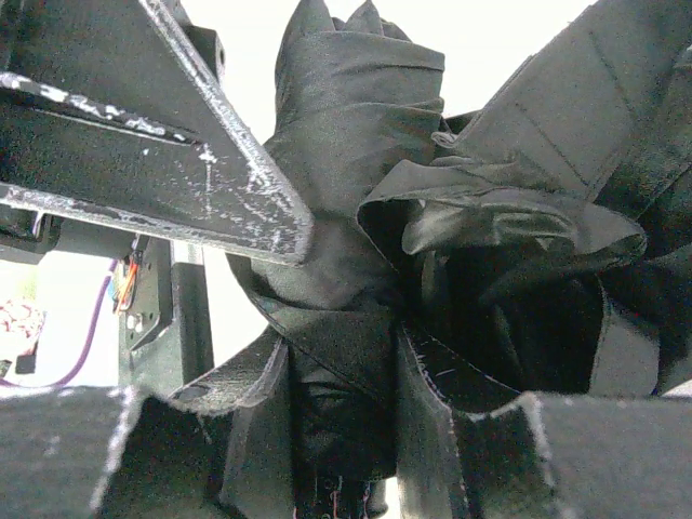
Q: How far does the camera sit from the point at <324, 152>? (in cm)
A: 11.1
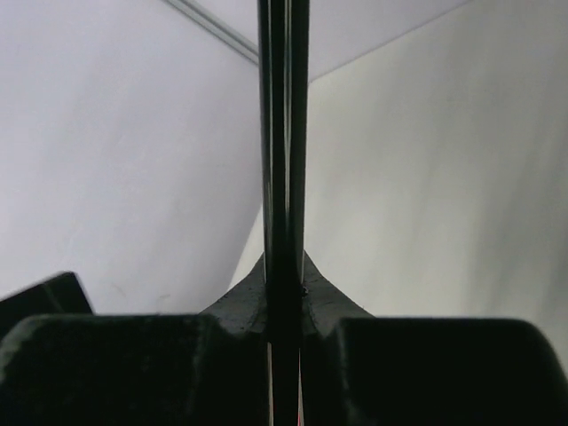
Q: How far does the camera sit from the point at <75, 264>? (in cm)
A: 68.4
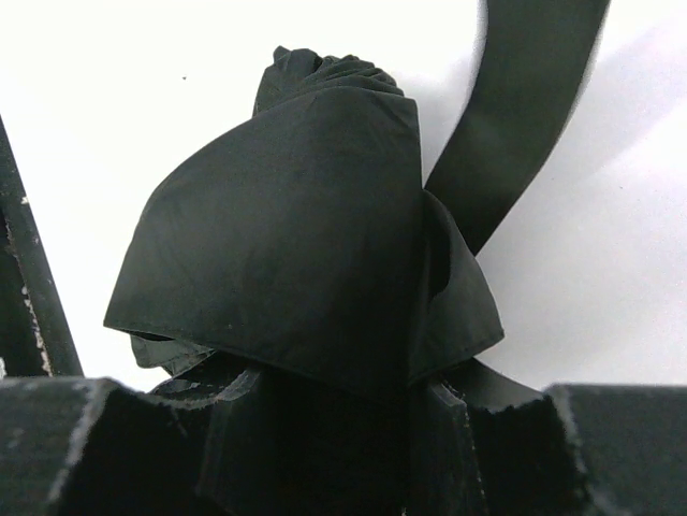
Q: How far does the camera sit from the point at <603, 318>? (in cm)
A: 15.4
